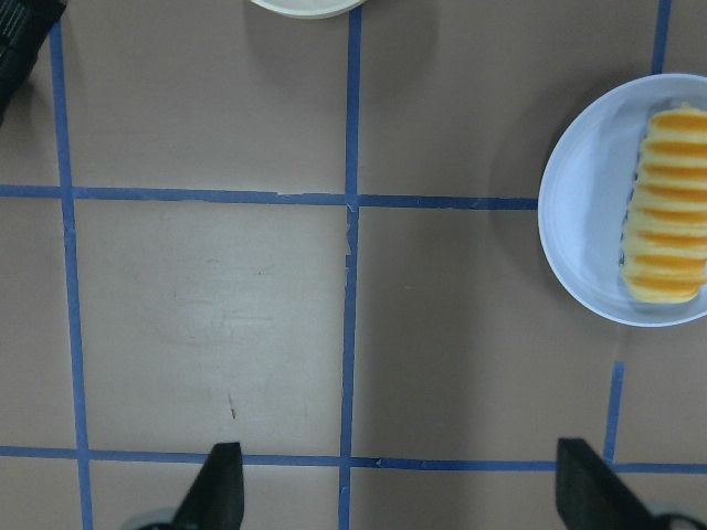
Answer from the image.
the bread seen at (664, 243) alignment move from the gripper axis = 22.4 centimeters to the right, 5.1 centimeters up.
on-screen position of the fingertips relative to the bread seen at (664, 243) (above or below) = Below.
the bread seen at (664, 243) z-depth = 39.2 centimeters.
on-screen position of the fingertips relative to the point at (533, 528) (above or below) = Above.
